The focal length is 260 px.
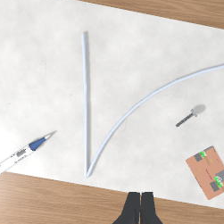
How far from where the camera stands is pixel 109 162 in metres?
0.466

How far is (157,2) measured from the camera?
1.327ft

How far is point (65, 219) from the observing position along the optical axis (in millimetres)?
499

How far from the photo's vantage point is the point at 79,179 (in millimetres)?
480

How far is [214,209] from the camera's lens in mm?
456

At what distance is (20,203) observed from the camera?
50.5cm

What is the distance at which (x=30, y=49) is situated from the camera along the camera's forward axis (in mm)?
448
